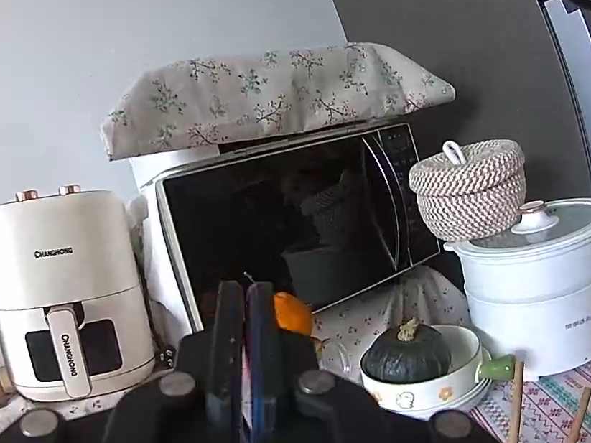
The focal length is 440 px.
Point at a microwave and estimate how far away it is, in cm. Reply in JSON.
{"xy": [318, 216], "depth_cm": 64.9}
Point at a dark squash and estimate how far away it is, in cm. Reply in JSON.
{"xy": [413, 352], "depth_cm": 44.1}
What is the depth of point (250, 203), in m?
0.604
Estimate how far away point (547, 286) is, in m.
0.394
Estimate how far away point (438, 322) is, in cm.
74.7
